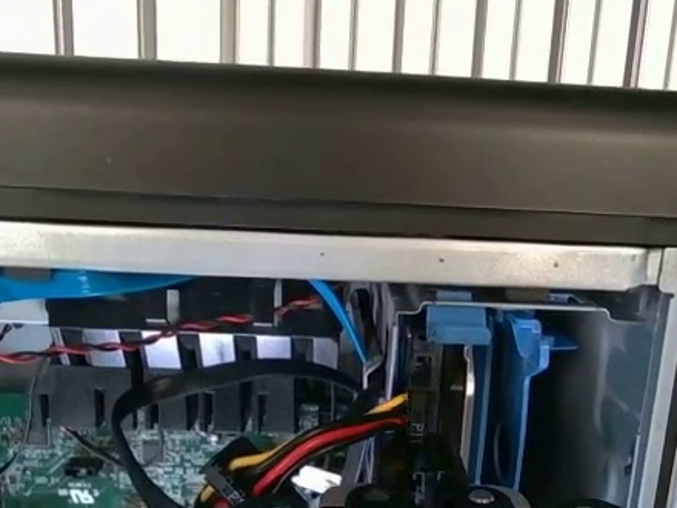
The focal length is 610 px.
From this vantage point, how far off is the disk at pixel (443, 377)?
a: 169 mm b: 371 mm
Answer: a
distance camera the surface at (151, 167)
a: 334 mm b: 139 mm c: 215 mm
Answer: b
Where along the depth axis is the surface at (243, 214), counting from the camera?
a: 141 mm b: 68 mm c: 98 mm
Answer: a
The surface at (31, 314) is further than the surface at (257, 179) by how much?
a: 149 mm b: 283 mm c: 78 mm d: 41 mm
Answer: c
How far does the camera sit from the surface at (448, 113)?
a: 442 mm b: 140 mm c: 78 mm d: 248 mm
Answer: b
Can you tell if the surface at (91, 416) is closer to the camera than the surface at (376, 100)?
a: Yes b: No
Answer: b
